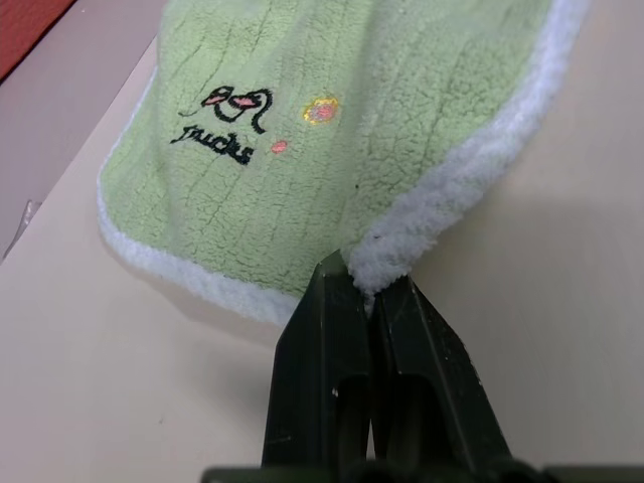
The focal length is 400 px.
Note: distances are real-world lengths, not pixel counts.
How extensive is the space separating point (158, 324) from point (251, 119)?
3.10 inches

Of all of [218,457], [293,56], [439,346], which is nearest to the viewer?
[439,346]

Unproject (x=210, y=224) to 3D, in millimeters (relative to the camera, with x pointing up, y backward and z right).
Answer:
(6, -126, -34)

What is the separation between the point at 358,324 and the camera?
0.225 feet

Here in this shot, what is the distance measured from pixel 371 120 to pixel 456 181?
1.00 inches

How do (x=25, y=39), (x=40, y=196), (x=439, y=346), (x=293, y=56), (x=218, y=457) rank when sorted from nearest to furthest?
(x=439, y=346)
(x=218, y=457)
(x=293, y=56)
(x=40, y=196)
(x=25, y=39)

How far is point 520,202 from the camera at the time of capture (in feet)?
0.288

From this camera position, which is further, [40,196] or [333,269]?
[40,196]

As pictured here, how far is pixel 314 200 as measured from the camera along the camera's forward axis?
0.365 ft

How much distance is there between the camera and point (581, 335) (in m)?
0.080

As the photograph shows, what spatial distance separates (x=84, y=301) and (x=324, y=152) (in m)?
0.122

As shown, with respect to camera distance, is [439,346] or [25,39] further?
[25,39]

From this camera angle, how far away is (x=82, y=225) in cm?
18.9

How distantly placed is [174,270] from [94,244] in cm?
6.6

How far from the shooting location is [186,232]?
13.0cm

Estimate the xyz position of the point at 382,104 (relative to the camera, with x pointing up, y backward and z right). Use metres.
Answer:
(0.031, -0.089, 0.014)

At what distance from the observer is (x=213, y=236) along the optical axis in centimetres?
12.3

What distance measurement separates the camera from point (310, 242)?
0.106m

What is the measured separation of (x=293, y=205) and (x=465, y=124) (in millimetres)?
52

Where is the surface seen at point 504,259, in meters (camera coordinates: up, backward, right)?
(-0.004, -0.087, 0.040)

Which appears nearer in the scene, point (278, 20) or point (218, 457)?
point (218, 457)

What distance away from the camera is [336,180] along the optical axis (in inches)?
4.32

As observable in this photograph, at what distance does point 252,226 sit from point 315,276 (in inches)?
1.78
